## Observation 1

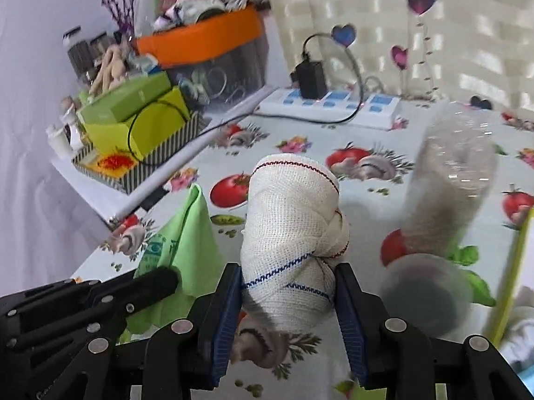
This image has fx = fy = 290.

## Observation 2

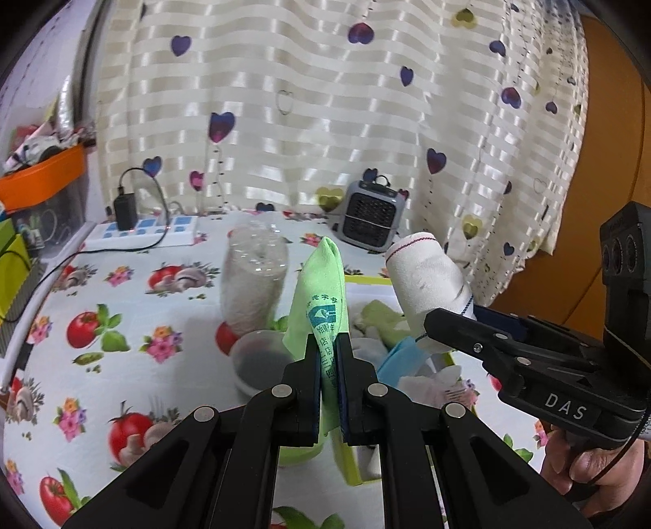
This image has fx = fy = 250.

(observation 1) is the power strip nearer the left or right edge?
right
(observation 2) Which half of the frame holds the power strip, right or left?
left
